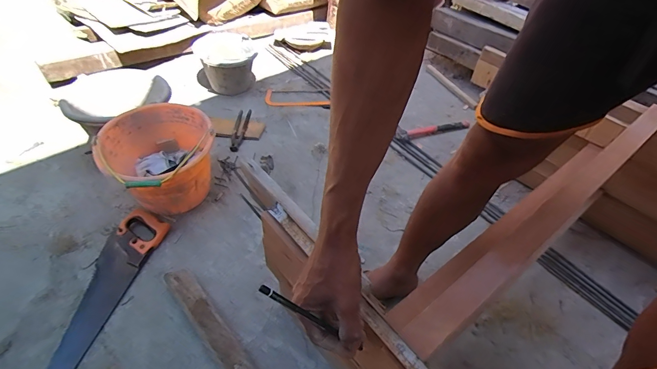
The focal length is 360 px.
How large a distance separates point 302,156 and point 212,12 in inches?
33.08

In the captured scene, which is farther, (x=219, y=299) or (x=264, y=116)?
(x=264, y=116)

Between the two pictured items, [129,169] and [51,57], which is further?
[51,57]

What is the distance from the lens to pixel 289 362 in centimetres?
76.5

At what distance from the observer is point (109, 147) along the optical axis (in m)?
0.92

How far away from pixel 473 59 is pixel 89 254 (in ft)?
4.92

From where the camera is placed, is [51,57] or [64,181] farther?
[51,57]

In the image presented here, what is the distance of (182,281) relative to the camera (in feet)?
2.75

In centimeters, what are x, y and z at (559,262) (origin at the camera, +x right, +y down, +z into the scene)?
(61.5, 20.7, 94.9)

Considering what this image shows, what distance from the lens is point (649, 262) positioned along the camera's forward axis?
966mm

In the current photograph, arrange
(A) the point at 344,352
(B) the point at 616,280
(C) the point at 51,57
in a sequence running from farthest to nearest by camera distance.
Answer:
(C) the point at 51,57 → (B) the point at 616,280 → (A) the point at 344,352

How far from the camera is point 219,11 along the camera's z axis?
5.117ft

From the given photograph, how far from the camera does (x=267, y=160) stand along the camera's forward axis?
3.830 feet

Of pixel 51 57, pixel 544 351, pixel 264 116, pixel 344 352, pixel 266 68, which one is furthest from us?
pixel 51 57

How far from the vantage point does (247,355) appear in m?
0.76

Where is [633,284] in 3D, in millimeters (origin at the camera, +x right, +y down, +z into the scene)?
(793, 261, 930)

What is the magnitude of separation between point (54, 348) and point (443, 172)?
86.2cm

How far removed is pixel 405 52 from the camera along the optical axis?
336 mm

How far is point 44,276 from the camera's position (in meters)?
0.84

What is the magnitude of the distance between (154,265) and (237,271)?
0.681ft

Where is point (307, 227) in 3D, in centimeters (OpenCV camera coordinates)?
(-3.3, 6.9, 57.4)

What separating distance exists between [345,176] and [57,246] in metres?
0.88

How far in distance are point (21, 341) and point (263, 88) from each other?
109.6 centimetres
